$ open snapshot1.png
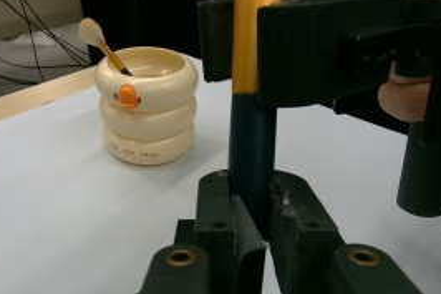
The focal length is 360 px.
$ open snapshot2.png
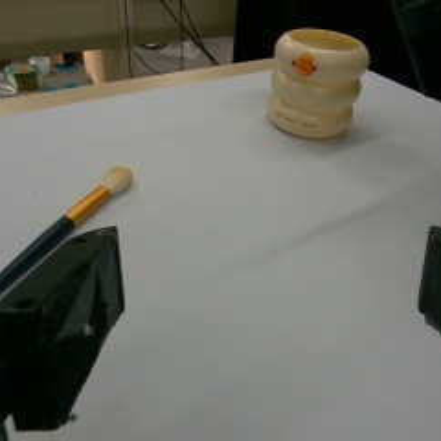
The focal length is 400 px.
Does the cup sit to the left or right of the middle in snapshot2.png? right
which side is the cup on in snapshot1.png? left
